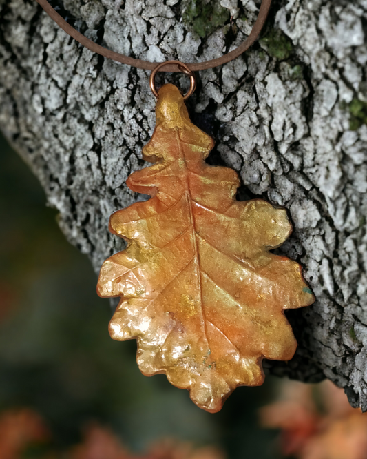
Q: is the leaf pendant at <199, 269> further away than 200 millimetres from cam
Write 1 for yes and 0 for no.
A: 0
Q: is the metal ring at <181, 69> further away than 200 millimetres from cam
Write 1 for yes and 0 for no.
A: 0
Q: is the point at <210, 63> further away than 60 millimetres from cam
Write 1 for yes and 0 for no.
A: 1
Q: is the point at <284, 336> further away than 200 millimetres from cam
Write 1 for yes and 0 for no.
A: 0
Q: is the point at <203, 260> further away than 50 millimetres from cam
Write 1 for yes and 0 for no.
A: 1
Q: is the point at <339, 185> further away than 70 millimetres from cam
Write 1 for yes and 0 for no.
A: 1
